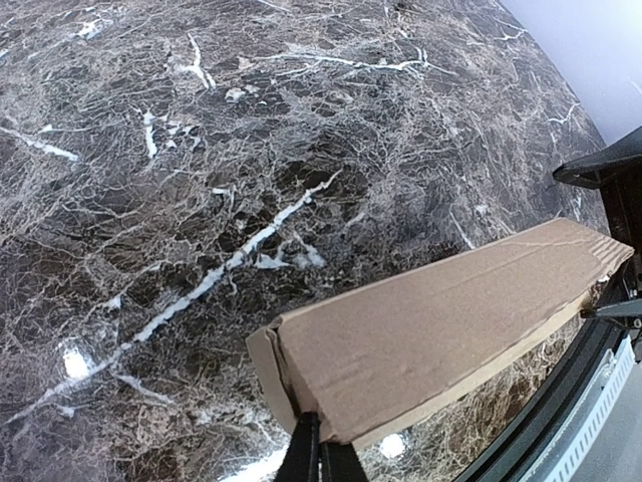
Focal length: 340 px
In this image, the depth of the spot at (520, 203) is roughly thirty centimetres.
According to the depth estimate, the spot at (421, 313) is eleven centimetres from the camera.
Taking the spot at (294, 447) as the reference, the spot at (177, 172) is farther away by fourteen centimetres.
